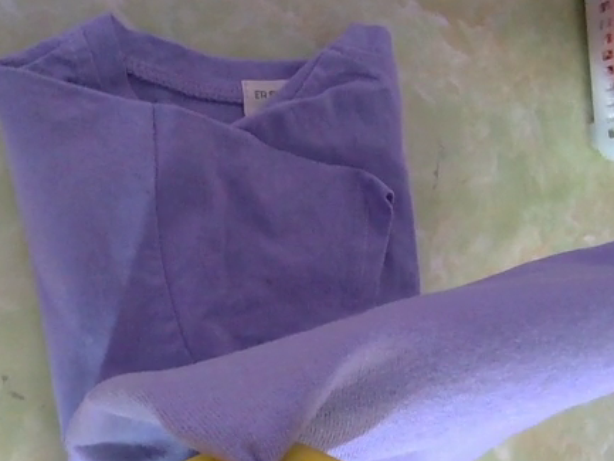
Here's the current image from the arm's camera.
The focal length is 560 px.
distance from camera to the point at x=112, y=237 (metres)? 0.206 m
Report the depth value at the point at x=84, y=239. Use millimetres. 201 mm
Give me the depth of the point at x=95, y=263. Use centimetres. 20.3 cm
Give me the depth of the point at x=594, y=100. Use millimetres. 417 mm
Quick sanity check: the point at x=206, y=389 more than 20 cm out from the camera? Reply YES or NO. NO
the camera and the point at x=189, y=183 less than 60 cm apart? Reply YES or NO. YES
